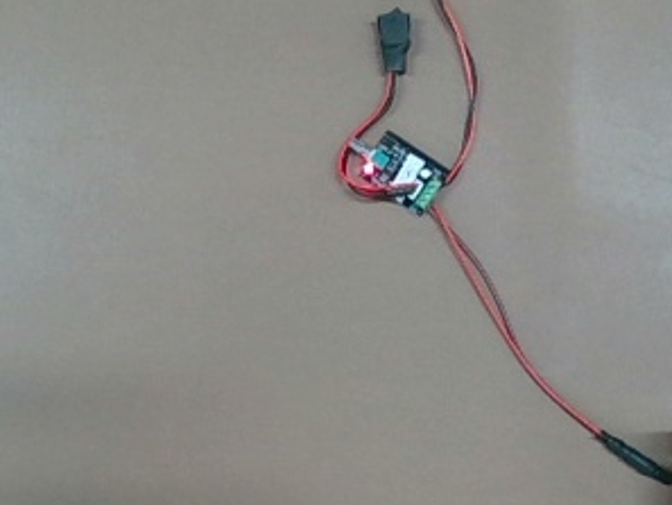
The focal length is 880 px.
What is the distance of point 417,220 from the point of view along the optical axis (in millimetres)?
585

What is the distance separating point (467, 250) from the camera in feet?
1.910

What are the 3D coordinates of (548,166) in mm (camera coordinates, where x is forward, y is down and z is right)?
(580, -55, 139)

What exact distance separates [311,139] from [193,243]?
0.104m

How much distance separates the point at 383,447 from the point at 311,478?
54mm

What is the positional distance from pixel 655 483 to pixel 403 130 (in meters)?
0.291

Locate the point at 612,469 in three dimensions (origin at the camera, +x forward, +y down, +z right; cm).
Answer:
(57.4, 14.7, 18.7)

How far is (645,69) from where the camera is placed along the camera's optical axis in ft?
1.894

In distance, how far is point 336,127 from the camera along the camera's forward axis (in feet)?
1.928

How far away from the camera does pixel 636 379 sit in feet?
1.885

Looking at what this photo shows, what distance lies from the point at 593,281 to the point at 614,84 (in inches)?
5.01

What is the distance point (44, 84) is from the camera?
59.8 centimetres

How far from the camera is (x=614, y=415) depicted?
0.575 metres

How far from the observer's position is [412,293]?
1.916 feet
